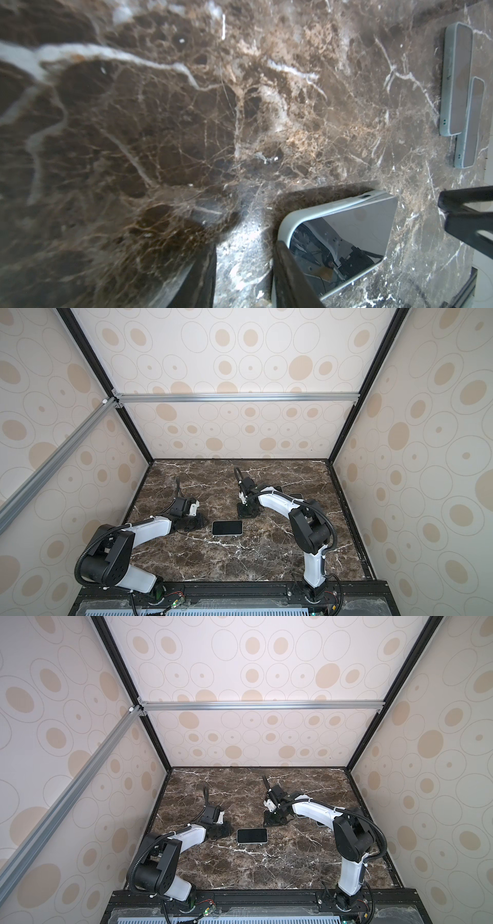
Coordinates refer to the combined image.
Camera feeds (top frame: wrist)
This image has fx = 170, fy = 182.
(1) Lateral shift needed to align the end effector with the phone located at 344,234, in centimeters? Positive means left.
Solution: -8.7
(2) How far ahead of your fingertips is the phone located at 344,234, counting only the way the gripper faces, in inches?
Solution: 1.6
